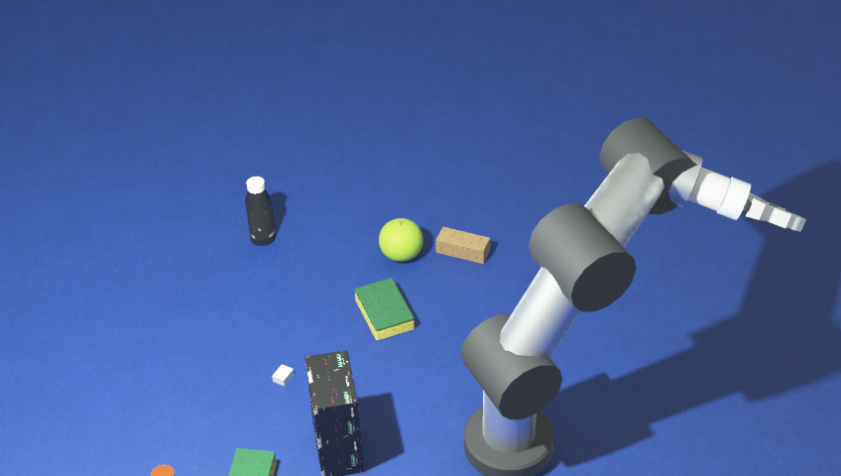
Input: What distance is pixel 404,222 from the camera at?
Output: 2.30 meters
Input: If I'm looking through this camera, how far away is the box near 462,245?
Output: 2.31 meters
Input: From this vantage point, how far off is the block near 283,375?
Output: 2.12 meters
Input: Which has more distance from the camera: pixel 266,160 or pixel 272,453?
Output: Pixel 266,160
